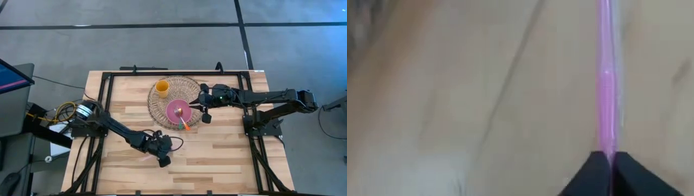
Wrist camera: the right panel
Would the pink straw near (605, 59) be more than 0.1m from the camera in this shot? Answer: yep
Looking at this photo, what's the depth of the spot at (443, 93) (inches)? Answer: 6.1
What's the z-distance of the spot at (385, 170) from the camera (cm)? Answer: 14.5
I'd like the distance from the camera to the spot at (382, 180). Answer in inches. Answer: 5.7
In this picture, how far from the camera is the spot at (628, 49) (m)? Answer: 0.158
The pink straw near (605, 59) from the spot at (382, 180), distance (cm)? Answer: 11.1
